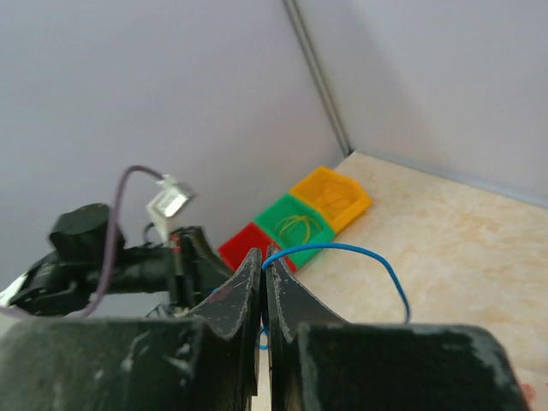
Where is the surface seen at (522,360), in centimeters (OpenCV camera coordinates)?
(36.6, 22.3, 48.8)

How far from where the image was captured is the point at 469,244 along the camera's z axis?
0.652 meters

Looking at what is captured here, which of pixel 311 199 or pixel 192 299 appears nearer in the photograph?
pixel 192 299

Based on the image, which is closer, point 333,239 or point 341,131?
point 333,239

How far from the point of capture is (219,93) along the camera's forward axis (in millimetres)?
809

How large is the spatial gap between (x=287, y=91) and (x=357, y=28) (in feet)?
0.803

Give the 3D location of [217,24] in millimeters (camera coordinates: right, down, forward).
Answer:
(-126, -415, 751)

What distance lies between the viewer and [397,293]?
25.44 inches

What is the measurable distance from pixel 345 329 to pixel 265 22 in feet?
2.948

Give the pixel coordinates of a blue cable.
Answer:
[342, 247]

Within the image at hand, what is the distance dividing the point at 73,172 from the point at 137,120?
0.573ft

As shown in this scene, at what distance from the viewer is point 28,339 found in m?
0.032

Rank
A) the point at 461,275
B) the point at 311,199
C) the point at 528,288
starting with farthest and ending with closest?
the point at 311,199 > the point at 461,275 > the point at 528,288

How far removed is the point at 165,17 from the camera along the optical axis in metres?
0.694

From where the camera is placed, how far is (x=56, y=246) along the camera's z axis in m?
0.379

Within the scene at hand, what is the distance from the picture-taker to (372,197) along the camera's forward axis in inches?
33.90

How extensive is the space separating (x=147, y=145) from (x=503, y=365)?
81.1 centimetres

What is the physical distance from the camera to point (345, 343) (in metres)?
0.032
